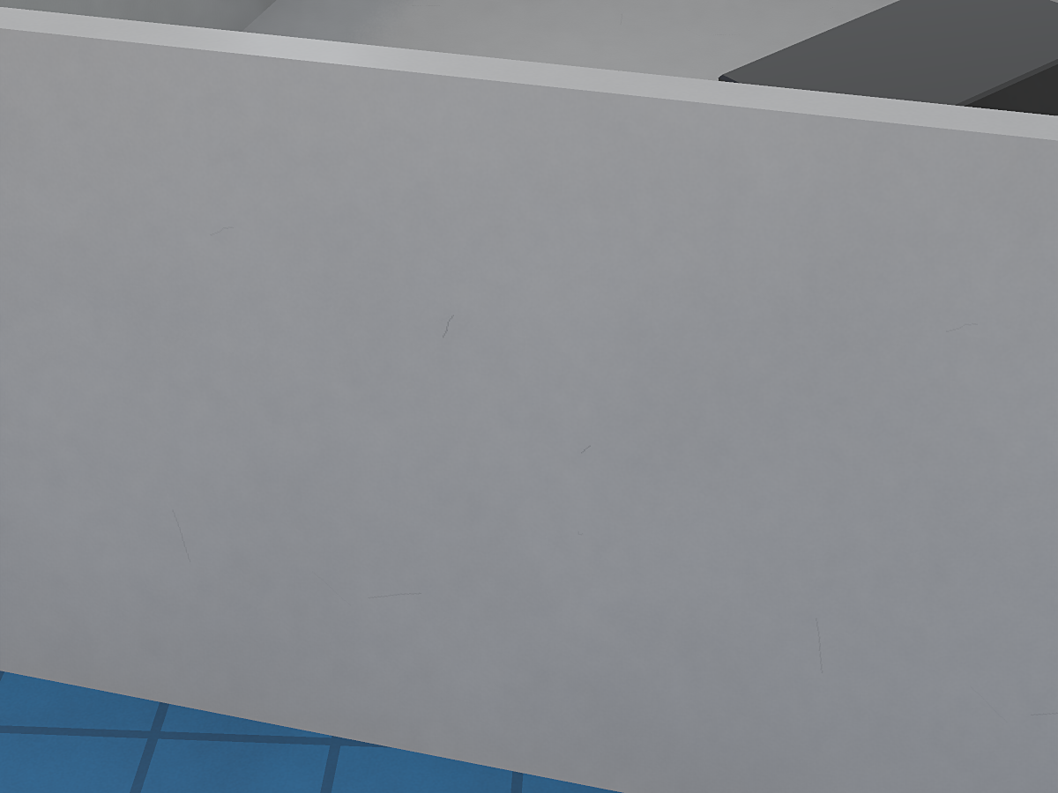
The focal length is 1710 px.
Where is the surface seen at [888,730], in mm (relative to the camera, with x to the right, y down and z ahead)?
(76, 70, 360)

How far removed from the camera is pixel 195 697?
0.41m

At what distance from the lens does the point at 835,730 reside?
0.36m

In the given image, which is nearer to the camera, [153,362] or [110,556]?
[153,362]

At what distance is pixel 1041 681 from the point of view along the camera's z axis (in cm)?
34.3

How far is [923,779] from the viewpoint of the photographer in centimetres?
36.4

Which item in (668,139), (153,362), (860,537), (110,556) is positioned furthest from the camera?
(110,556)

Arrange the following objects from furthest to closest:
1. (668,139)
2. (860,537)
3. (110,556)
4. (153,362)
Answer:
(110,556) → (153,362) → (860,537) → (668,139)

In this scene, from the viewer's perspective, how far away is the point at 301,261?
33.5 cm

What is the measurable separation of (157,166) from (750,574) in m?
0.14

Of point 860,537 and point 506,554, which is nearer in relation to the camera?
point 860,537

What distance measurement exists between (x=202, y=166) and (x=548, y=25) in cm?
47.6

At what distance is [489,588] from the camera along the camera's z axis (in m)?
0.37

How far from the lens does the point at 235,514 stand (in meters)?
0.38

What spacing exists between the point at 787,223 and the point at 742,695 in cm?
11.3

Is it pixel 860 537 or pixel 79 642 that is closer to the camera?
pixel 860 537

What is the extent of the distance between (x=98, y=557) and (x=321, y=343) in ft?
0.29

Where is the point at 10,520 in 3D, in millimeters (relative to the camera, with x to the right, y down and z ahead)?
(-120, 29, 395)

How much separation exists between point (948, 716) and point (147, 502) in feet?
0.59

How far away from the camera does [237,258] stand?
338mm

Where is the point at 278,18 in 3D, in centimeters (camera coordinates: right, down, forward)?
(-11.6, -17.5, 79.0)

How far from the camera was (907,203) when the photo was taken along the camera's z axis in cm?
29.5
